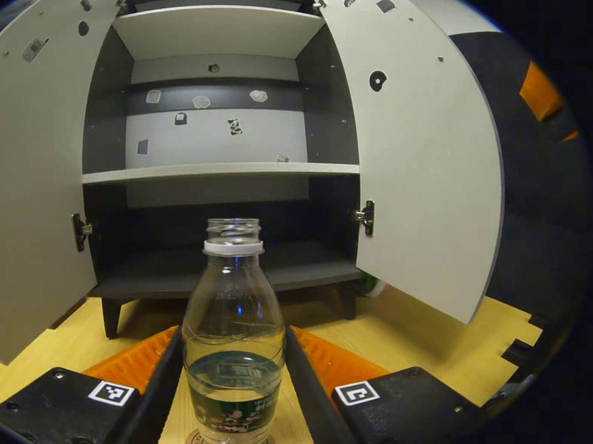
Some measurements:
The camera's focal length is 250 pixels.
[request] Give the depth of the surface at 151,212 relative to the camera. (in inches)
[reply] 19.9 inches
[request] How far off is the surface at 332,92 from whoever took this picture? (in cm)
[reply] 46.9 centimeters
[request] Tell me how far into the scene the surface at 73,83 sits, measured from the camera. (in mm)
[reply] 170 millimeters
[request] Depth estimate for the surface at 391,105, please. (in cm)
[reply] 30.3 centimeters
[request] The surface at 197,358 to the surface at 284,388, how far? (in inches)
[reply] 8.5 inches
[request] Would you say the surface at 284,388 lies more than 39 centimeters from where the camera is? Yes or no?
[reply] no
